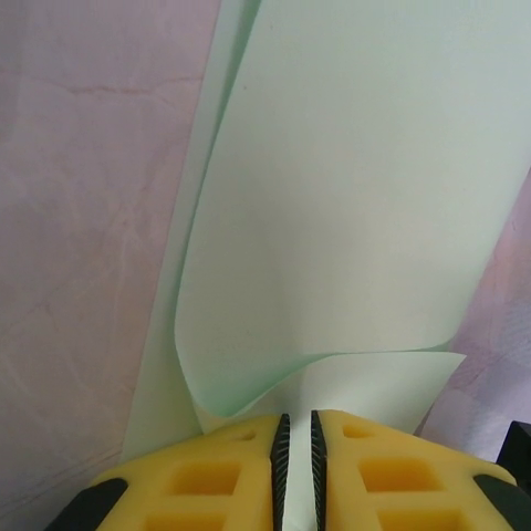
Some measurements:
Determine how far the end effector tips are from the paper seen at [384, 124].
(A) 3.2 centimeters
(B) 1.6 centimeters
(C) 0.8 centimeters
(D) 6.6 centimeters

D

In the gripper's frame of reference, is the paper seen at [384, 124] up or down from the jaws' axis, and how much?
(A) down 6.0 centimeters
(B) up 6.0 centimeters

B

